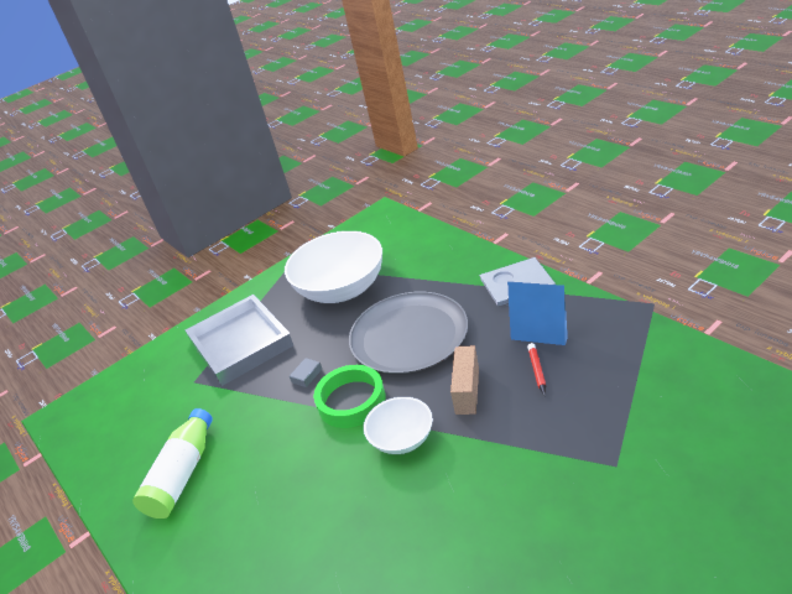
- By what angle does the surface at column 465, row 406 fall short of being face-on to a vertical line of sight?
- 90°.
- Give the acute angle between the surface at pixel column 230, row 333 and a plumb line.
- 90°.
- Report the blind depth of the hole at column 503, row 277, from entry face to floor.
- 0.006 meters.
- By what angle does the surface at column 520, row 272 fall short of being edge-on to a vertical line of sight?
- 89°.
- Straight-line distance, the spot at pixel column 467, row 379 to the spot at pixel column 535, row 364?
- 0.106 meters.
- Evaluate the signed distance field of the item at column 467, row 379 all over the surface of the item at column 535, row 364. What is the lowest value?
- 0.071 meters.
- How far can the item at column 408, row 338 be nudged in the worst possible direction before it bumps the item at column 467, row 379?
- 0.020 meters.
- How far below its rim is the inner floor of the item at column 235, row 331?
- 0.018 meters.
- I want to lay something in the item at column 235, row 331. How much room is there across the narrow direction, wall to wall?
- 0.107 meters.
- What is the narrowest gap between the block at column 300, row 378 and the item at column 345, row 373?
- 0.031 meters.
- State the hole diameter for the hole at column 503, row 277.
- 0.032 meters.
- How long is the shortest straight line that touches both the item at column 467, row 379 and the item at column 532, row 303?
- 0.070 meters.
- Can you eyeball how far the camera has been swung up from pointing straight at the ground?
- 53°.
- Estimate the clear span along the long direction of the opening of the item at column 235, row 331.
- 0.121 meters.
